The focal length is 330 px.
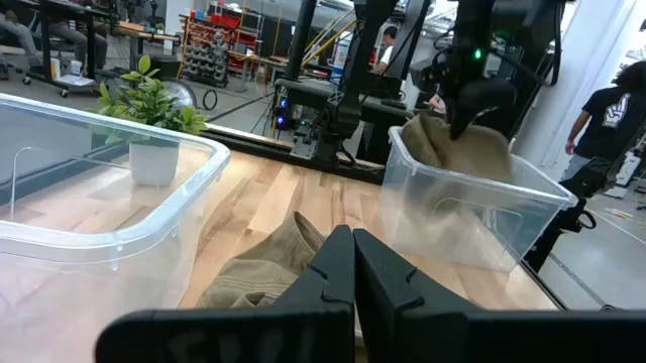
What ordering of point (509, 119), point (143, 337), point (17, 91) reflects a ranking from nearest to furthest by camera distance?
point (143, 337) < point (509, 119) < point (17, 91)

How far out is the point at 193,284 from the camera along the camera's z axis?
28.4cm

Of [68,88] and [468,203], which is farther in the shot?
[68,88]

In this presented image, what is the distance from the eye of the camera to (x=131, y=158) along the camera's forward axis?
0.956ft

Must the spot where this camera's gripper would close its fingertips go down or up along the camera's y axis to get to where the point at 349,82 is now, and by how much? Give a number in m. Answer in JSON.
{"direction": "up", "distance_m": 0.223}

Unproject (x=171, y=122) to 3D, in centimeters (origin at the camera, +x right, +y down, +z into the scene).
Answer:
(-23.3, -9.4, 49.0)

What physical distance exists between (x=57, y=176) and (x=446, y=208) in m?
0.405

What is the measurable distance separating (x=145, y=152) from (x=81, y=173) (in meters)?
0.075

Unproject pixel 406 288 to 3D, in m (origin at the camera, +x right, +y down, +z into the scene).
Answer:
(0.016, 0.021, 0.066)

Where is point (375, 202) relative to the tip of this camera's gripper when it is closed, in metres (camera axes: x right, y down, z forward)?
(0.066, 0.007, 0.385)

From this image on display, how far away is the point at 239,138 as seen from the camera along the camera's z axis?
611 mm

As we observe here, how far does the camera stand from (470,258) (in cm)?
40.2

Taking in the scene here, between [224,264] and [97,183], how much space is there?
14.3cm

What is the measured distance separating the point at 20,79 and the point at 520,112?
3.841m

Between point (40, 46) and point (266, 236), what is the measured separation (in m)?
4.060

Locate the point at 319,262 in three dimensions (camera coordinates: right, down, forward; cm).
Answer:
(-0.1, 1.9, 7.8)

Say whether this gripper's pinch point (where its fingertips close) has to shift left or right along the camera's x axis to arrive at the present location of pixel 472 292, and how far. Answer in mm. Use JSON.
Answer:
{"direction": "right", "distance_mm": 151}

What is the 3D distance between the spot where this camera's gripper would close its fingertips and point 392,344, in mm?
47

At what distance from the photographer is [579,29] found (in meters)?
2.859

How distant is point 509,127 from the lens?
727 mm

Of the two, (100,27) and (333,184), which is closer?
(333,184)

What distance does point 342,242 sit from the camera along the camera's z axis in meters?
0.091

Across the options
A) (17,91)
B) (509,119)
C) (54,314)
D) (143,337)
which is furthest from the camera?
(17,91)

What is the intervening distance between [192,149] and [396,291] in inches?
10.38

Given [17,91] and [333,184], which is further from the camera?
[17,91]

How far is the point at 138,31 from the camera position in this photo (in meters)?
3.309

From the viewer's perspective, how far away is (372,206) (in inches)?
18.91
